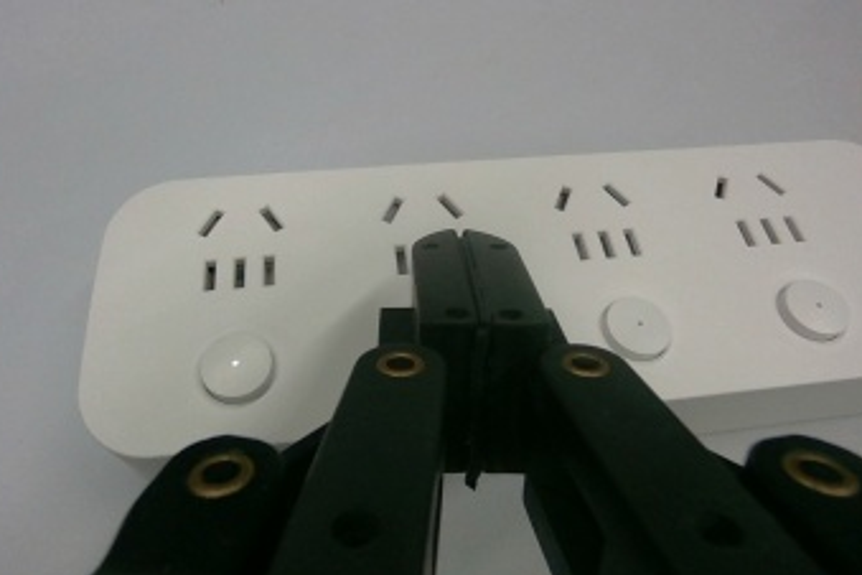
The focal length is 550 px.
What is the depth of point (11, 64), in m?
0.20
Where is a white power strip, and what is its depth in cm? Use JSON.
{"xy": [751, 263], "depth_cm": 13.0}
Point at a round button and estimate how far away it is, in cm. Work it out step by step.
Position in the image: (237, 357)
Edge pixels: (199, 368), (273, 368)
Apparent size = 273 - 199 = 74 px
Real size: about 1.5 cm
Depth = focal length * real size / apparent size = 550 * 1.5 / 74 = 11.1 cm
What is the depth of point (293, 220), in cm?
13.0
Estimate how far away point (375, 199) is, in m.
0.13
